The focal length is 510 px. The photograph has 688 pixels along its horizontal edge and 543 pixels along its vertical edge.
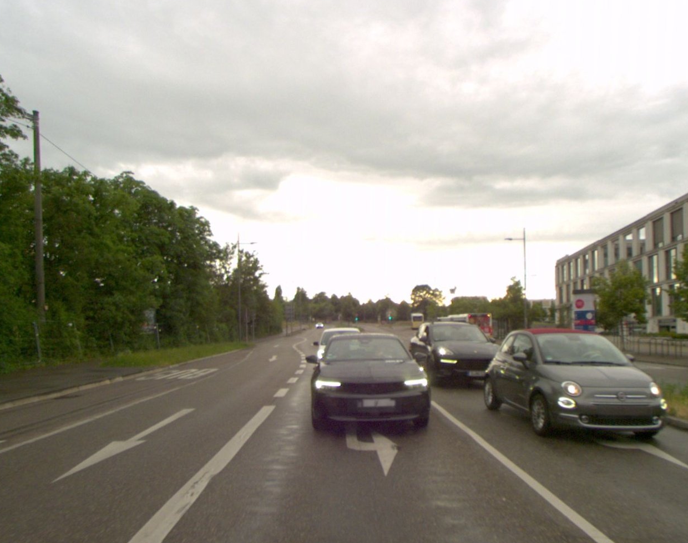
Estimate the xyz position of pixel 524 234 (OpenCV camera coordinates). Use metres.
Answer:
(15.89, -3.01, 45.35)

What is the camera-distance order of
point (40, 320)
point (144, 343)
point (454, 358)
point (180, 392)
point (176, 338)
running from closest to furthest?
point (454, 358) → point (180, 392) → point (40, 320) → point (144, 343) → point (176, 338)

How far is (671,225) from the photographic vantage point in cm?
5702

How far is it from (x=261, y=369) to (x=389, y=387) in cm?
1491

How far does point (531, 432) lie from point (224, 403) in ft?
23.3

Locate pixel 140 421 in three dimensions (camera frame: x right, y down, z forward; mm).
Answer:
(-3938, 2921, 9430)

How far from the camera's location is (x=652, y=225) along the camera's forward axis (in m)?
61.4

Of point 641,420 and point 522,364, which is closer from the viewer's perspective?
point 641,420

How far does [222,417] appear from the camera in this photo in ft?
31.6

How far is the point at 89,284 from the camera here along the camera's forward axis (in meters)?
26.7

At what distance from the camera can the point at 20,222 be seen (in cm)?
2469

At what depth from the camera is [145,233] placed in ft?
125

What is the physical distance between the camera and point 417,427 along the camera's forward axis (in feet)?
24.4

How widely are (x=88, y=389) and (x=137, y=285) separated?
17.9m

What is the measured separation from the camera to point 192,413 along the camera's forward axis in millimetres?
10191

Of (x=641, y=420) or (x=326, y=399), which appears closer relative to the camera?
(x=641, y=420)

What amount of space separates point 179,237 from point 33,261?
47.9ft

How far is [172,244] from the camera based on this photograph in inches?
1600

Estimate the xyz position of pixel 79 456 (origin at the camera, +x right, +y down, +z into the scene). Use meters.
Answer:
(-3.73, 2.62, 6.81)

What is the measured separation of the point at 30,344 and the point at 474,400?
64.6ft

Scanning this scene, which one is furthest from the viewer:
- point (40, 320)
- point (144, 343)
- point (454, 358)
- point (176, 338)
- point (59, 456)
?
point (176, 338)

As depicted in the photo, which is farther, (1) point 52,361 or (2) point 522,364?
(1) point 52,361

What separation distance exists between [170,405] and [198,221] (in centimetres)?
3353
